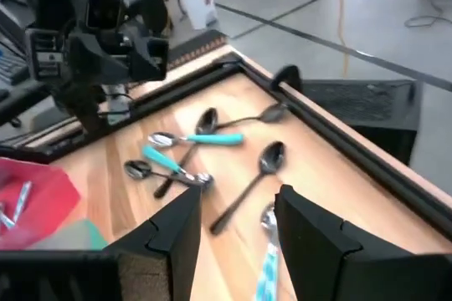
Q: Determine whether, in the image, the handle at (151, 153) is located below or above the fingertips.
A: above
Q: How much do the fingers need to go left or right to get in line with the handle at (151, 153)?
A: left 12.9 cm
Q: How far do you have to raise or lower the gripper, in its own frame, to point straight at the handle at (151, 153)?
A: down 12.8 cm
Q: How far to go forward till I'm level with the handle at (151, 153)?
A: 38.3 cm
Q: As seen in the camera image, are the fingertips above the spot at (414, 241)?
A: yes
